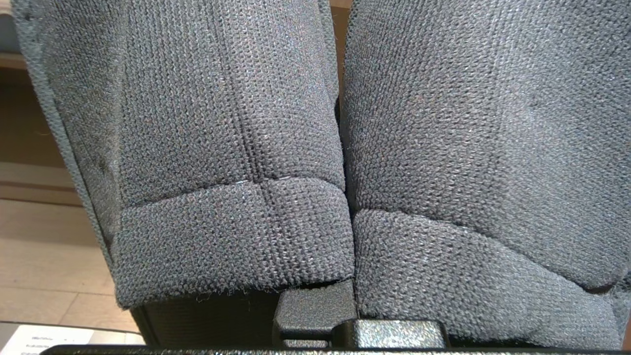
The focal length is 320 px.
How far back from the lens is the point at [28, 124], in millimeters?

1024 millimeters.

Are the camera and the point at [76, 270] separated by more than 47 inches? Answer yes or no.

No.

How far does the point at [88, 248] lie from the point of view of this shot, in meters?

0.809 meters.

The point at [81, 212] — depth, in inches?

35.0 inches.

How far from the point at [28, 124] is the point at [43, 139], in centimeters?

11.2 centimeters.

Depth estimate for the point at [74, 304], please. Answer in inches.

27.7 inches.

